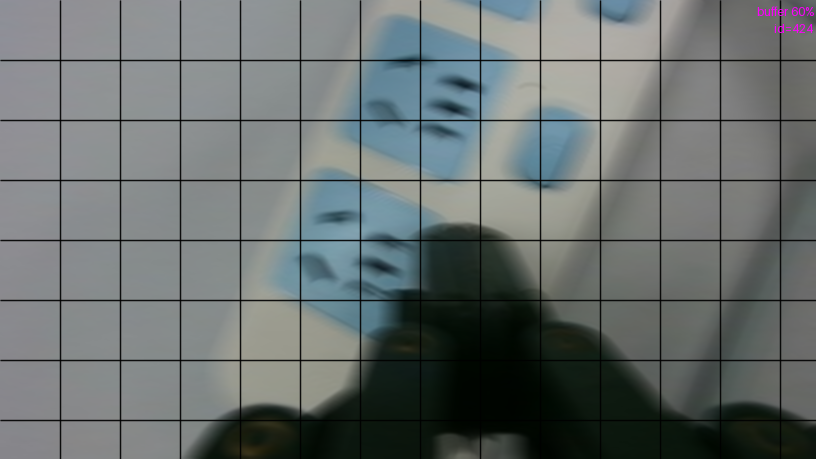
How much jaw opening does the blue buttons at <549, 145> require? Something like 11 millimetres.
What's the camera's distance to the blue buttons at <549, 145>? Estimated at 109 millimetres.
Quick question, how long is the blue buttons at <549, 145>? Best guess, 18 millimetres.
